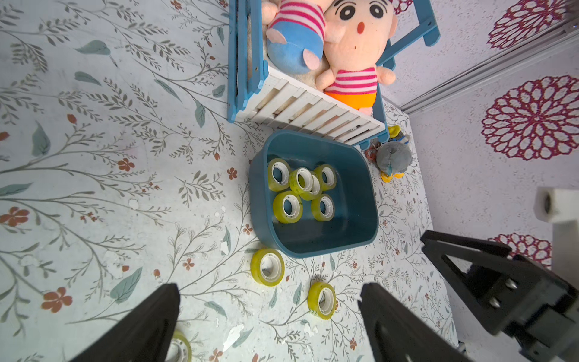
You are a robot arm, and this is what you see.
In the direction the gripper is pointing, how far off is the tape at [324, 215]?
About 241 millimeters along the axis.
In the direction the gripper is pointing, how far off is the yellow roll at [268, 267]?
About 148 millimeters along the axis.
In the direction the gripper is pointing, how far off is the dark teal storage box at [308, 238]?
About 212 millimeters along the axis.
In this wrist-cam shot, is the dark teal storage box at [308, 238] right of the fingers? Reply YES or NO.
YES.
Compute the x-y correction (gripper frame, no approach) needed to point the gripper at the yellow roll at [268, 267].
To line the gripper up with the yellow roll at [268, 267] in its own frame, it should move 10 millimeters to the left and 153 millimeters down.
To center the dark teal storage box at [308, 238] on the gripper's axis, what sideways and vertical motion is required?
Move 58 millimeters to the right and 160 millimeters down.
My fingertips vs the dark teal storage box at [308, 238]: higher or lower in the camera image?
In the camera image, the fingertips appear lower than the dark teal storage box at [308, 238].
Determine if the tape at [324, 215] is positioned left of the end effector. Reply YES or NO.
NO.
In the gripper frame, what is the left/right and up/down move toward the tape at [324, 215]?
The in-plane displacement from the gripper axis to the tape at [324, 215] amounts to 90 millimeters to the right and 135 millimeters down.
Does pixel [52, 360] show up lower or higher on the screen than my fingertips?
Pixel [52, 360] is lower in the picture.
